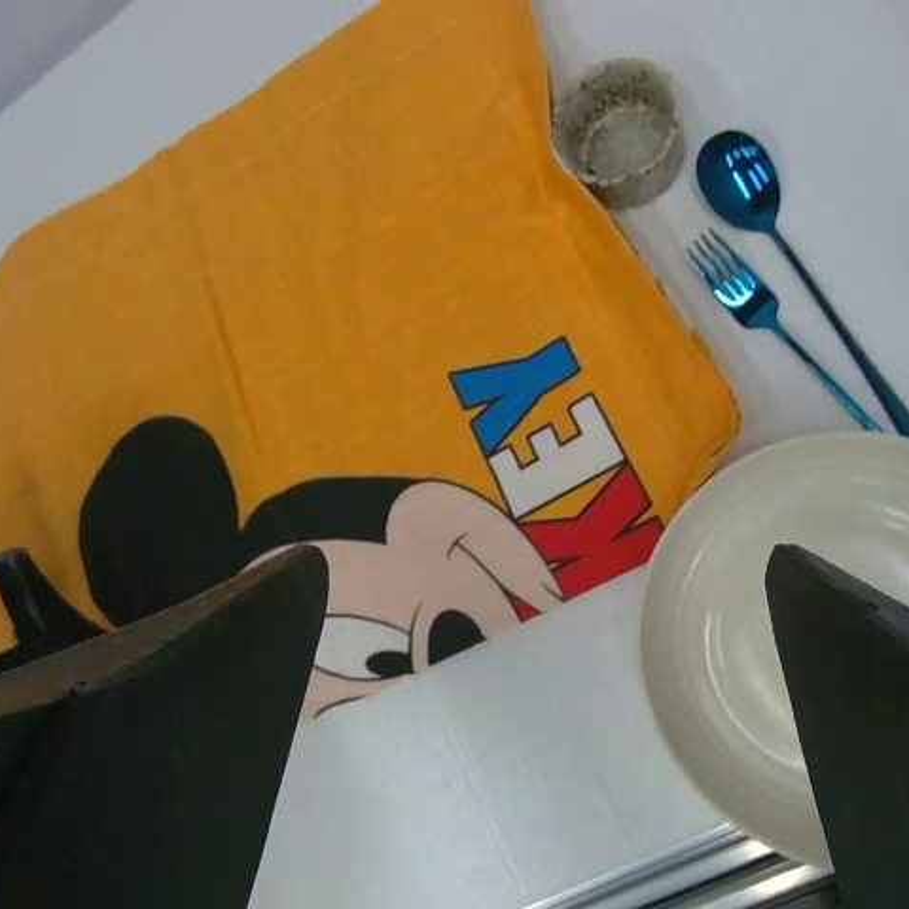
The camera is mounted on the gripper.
Operator: Sweeping your eyes across from the right edge, would the speckled cup be seen before or after the midpoint?
Robot: before
Operator: Should someone behind the camera, looking the same way, grab the plate at <892, 510> with their right or left hand if they want to reach across their body?
Robot: left
Operator: A hand reaching in from which edge of the photo is less likely to knock the plate at <892, 510>, right or left?
Robot: left
